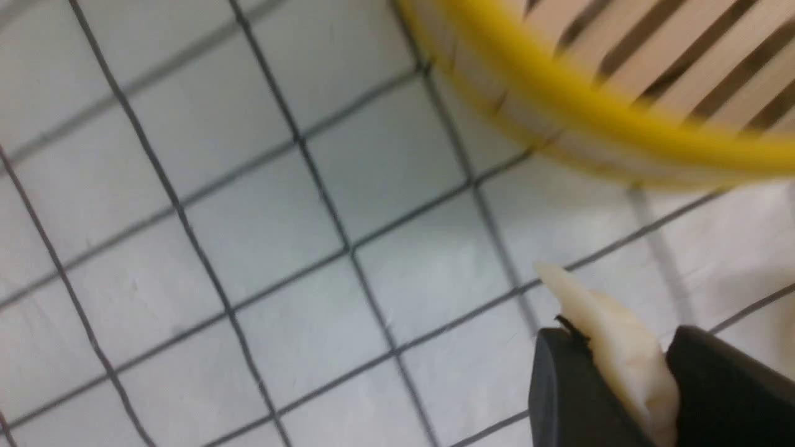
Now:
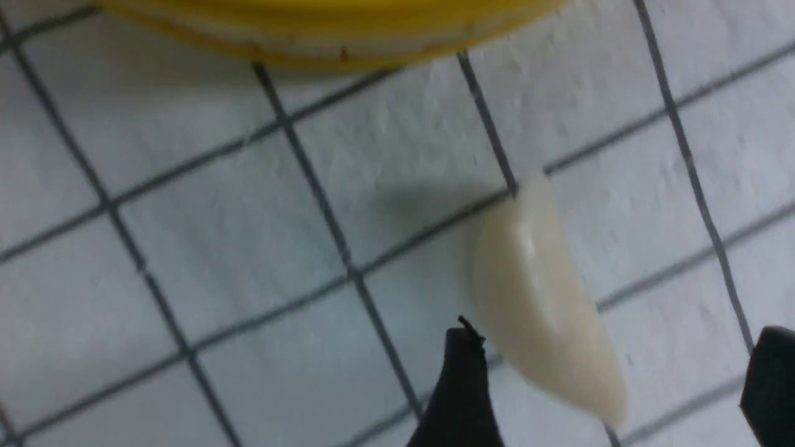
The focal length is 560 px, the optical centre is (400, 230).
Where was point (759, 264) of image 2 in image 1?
out of view
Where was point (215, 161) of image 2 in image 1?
[593, 259]
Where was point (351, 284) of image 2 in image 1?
hidden
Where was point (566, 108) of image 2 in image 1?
out of view
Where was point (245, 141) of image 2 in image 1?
[618, 244]
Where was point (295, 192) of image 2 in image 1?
[660, 283]
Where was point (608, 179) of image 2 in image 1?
out of view
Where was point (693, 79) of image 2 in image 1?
out of view
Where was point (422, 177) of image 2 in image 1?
[772, 266]
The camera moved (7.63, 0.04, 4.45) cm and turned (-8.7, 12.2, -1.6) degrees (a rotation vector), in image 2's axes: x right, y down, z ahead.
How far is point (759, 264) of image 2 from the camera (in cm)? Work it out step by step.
In image 1: out of view, so can't triangulate
Depth ~ 19.2 cm
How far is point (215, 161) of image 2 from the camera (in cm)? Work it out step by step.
In image 1: (593, 259)
Lens distortion: small
Corrected for the turn = (593, 259) rotated by (8.7, -12.2, 1.6) degrees = (467, 178)
Parallax in x = 467 - 215 = 252 px
Pixels from centre = 467 - 400 = 67 px
Depth = (focal length * move right - pixels from centre * move ahead) / parallax = (560 * 7.63 - 67 * 4.45) / 252 = (4272.8 - 298.15) / 252 = 3974.65 / 252 = 15.8 cm
